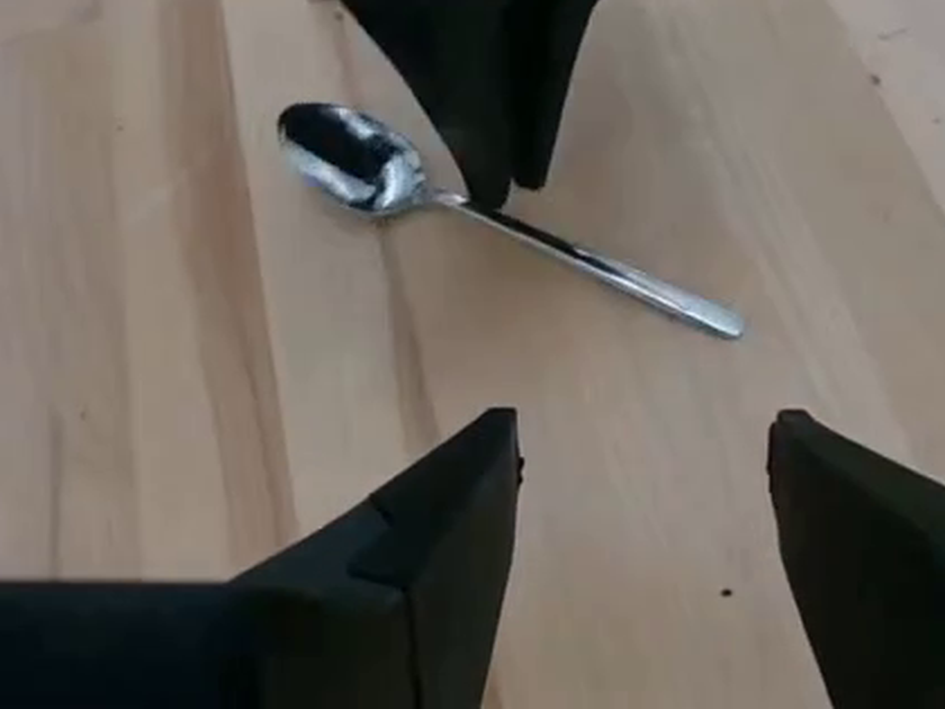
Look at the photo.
**Project the fingertip-to-handle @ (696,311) vector onto the approach axis: how long is it (cm)?**
That'd be 12.8 cm.

**What's the tool-frame vertical offset between the gripper's line and the spoon (cm)?**
1.6 cm up relative to the gripper axis.

**how far forward along the gripper's axis is the spoon relative to the finger tips
(Unit: cm)**
I'd say 15.8 cm.

**How far does the spoon sit to either side of the jaws (cm)?**
Just about 8.9 cm left.

**How much do the fingers need to go left or right to get in line with the handle (cm)?**
Estimate: 2.8 cm right.

